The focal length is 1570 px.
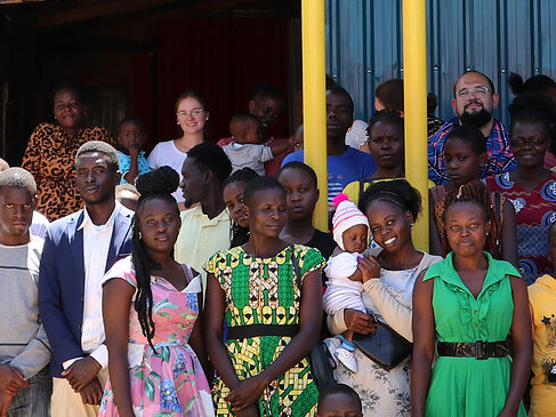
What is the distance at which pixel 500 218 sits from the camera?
6170mm

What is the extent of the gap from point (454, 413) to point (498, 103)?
3363 mm

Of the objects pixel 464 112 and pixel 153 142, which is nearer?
pixel 464 112

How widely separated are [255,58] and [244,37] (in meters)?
0.20

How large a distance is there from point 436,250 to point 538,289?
0.91 meters

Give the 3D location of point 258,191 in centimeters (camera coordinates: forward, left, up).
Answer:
(586, 7, 6)

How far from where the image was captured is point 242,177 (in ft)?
21.0

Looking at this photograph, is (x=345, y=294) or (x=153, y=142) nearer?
(x=345, y=294)

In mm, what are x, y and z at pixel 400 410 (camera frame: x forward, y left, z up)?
(5833, -459, -758)

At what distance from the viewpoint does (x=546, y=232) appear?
6589 millimetres

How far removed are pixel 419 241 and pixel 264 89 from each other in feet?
7.77

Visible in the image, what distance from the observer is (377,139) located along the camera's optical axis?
686 cm

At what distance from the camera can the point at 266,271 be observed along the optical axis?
5.85m

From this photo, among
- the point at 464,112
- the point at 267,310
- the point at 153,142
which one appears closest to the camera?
the point at 267,310

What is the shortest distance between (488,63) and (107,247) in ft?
10.4

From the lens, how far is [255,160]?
821cm

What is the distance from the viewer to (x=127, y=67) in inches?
529

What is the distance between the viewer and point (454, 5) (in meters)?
8.81

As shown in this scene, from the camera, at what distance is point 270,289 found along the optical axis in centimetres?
583

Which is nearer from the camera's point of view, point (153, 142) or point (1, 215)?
point (1, 215)

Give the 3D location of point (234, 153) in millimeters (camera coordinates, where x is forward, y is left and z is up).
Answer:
(8261, 226, 285)

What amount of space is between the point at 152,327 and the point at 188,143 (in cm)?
254

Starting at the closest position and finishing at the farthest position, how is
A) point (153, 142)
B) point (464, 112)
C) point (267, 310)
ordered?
1. point (267, 310)
2. point (464, 112)
3. point (153, 142)
